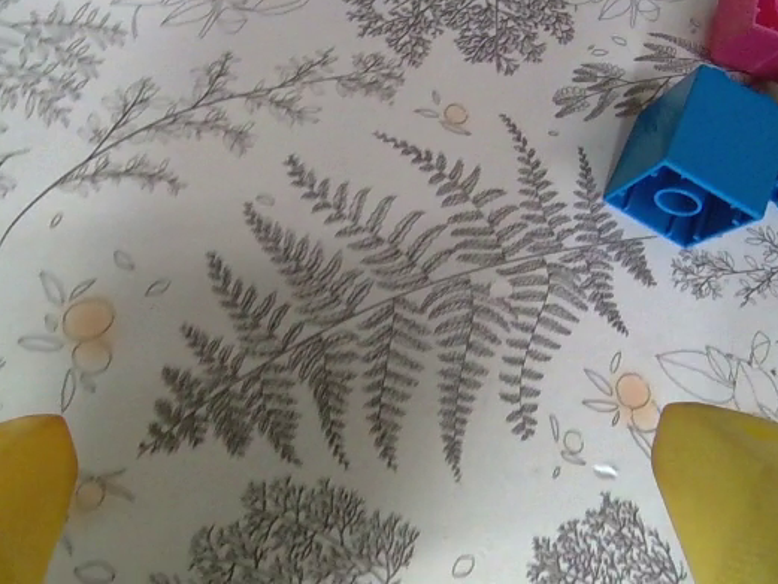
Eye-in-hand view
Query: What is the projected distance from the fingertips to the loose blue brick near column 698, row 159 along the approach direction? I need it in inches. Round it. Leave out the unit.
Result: 3
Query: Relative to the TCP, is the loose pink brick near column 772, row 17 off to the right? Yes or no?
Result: yes
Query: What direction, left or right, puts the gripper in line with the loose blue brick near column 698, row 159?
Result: right
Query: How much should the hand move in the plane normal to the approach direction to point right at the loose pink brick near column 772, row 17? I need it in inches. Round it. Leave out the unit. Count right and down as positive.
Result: 6, -2
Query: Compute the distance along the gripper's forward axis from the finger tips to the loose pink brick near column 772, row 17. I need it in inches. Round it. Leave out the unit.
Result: 5
